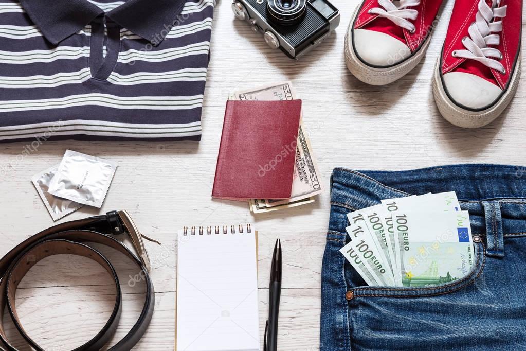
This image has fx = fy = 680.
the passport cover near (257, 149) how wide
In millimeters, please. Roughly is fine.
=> Approx. 91 millimetres
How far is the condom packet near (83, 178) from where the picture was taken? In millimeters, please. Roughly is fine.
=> Approx. 792 millimetres
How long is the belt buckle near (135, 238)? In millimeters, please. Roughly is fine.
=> Approx. 73 millimetres
